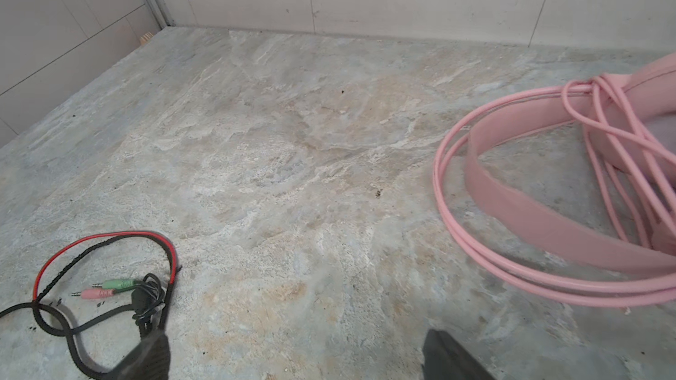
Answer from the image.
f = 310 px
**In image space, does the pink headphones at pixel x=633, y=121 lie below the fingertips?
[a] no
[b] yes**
a

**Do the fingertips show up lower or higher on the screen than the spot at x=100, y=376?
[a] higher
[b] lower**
a

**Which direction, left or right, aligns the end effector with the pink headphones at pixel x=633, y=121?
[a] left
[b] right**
b

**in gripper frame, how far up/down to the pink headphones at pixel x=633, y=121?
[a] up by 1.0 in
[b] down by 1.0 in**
a

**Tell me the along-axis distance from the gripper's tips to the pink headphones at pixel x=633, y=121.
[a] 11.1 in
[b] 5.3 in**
b

